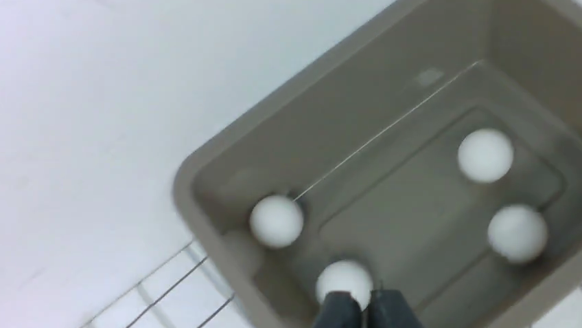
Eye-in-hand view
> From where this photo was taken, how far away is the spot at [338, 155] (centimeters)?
50.4 centimeters.
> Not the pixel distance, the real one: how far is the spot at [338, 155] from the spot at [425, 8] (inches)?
5.2 inches.
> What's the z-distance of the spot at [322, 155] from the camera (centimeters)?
49.3 centimeters.
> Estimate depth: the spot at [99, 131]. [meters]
0.381 meters.
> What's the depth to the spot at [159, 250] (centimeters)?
50.0 centimeters.
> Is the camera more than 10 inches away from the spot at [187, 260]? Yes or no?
Yes.
